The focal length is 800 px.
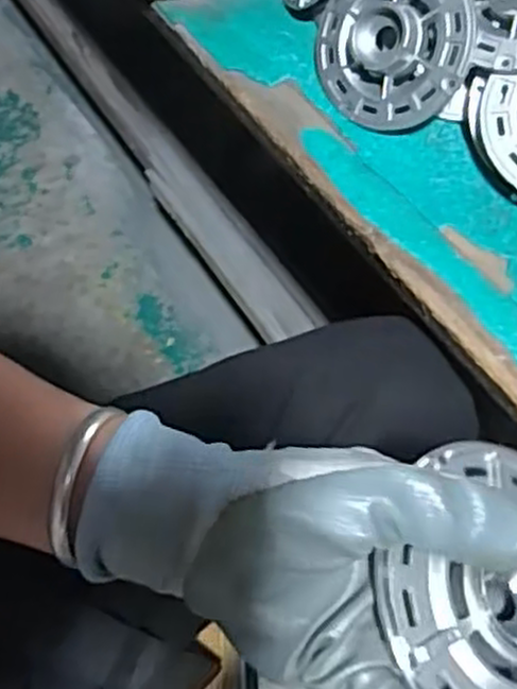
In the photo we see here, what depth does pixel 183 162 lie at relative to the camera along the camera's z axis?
3.554 ft

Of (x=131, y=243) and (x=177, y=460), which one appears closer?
(x=177, y=460)

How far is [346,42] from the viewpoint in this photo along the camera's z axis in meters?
0.50

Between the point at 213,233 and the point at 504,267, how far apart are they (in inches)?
24.52

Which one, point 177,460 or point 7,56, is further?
point 7,56

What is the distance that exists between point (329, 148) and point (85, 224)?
2.874 feet

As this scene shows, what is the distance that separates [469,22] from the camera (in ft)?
1.50

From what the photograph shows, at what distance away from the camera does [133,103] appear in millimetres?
1132

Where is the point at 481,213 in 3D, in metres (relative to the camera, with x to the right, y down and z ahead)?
(0.137, -0.081, 0.483)

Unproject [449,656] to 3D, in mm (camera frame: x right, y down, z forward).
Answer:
(64, 103, 285)

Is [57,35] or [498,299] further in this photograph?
[57,35]

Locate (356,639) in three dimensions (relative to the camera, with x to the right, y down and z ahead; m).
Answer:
(0.034, 0.102, 0.298)

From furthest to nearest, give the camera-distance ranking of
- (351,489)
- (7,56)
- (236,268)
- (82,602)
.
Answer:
(7,56) > (236,268) > (82,602) > (351,489)

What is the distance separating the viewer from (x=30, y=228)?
1.32 meters

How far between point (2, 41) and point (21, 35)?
0.128 feet

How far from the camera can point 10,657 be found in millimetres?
409

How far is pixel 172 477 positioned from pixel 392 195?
0.28 meters

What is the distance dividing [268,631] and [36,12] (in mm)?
1142

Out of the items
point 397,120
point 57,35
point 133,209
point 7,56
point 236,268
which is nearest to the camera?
point 397,120

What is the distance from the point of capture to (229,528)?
0.899 feet

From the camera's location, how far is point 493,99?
0.47 m

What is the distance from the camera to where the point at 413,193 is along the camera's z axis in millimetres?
493

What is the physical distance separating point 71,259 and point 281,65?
2.687 ft
